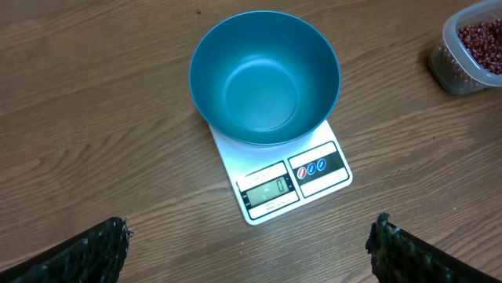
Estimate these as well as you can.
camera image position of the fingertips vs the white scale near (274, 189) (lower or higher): lower
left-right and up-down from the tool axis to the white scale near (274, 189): 29mm to the right; 126mm down
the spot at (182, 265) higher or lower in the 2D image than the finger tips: lower
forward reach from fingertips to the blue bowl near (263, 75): 289mm
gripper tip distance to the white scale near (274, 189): 236mm
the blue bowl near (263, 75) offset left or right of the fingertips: 17mm to the right
